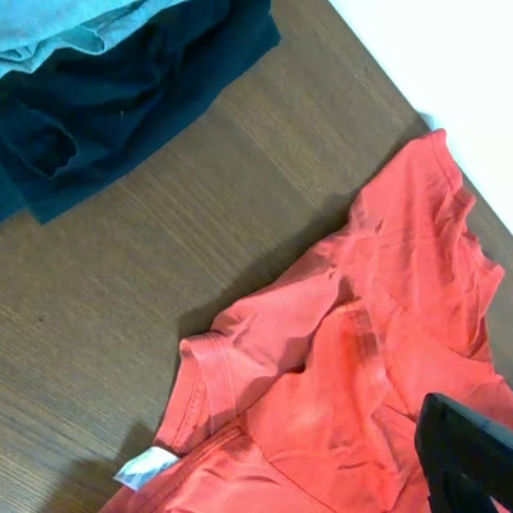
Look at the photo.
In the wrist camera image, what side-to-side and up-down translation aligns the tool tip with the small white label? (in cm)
3 centimetres to the left / 20 centimetres down

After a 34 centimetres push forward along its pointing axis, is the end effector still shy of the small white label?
nope

